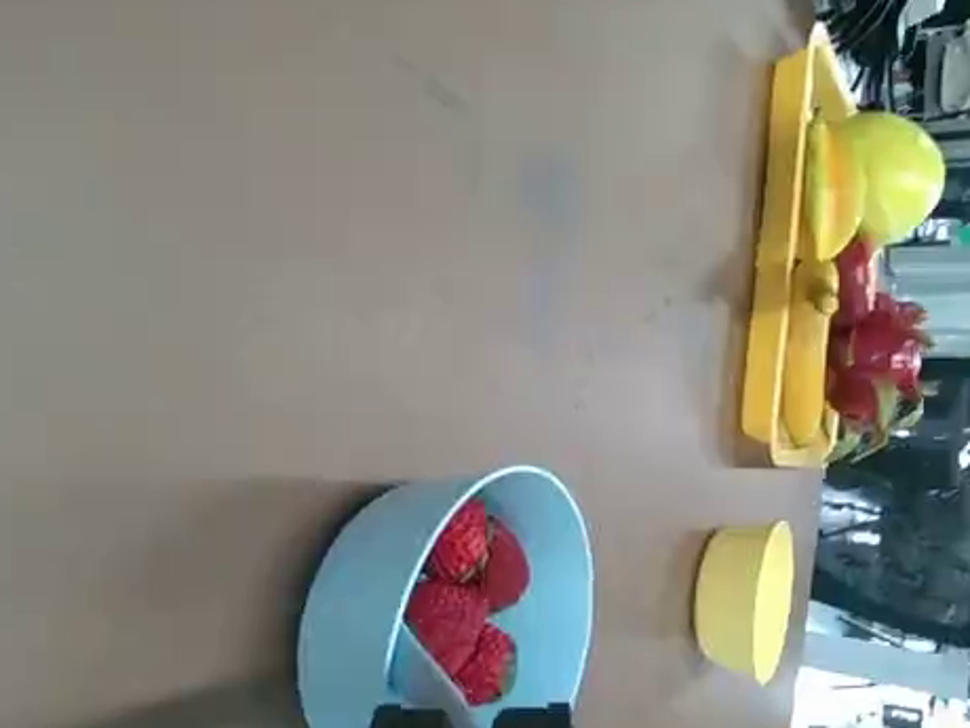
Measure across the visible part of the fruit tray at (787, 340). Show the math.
Physical size ≈ 32.2 cm
Edge pixels: (786, 465), (811, 33)
Size in pixels = sqrt((811 - 786)^2 + (465 - 33)^2) = 433 px
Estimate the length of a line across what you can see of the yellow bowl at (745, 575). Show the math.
Physical size ≈ 10.0 cm
Edge pixels: (733, 670), (751, 528)
Size in pixels = sqrt((751 - 733)^2 + (670 - 528)^2) = 143 px
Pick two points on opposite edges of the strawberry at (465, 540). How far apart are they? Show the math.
Physical size ≈ 2.7 cm
Edge pixels: (444, 579), (484, 509)
Size in pixels = sqrt((484 - 444)^2 + (579 - 509)^2) = 81 px
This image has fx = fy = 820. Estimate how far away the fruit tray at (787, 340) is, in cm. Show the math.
Depth = focal length * physical size / size in pixels = 820 * 32.2 / 433 = 61.0 cm
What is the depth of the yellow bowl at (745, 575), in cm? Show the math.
Depth = focal length * physical size / size in pixels = 820 * 10.0 / 143 = 57.3 cm
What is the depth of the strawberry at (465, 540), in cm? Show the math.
Depth = focal length * physical size / size in pixels = 820 * 2.7 / 81 = 27.3 cm
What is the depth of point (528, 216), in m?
0.337
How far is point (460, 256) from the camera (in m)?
0.298
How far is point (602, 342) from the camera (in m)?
0.409
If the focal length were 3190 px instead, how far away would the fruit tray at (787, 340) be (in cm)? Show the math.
Depth = focal length * physical size / size in pixels = 3190 * 32.2 / 433 = 237.2 cm
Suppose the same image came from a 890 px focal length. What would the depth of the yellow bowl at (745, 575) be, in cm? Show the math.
Depth = focal length * physical size / size in pixels = 890 * 10.0 / 143 = 62.2 cm
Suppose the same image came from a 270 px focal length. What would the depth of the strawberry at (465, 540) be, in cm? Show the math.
Depth = focal length * physical size / size in pixels = 270 * 2.7 / 81 = 9.0 cm
